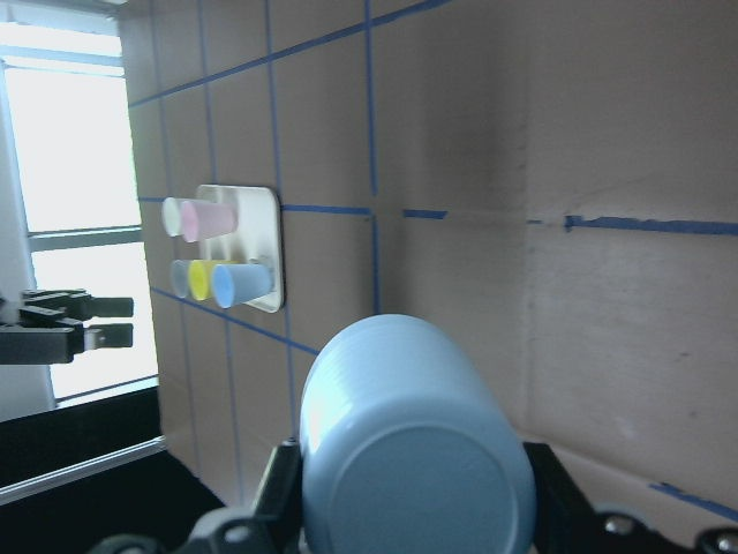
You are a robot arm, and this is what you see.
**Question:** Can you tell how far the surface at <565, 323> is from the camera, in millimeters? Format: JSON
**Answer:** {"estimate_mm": 534}

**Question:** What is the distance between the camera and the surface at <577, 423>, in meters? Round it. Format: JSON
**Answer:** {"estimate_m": 0.54}

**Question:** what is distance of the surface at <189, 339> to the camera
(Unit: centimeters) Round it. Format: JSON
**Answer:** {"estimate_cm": 130}

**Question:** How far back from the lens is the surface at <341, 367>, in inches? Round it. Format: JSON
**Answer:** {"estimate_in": 6}

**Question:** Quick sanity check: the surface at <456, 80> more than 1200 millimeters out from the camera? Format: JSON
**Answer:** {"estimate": false}

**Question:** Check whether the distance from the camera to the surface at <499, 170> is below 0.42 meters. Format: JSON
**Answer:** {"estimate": false}

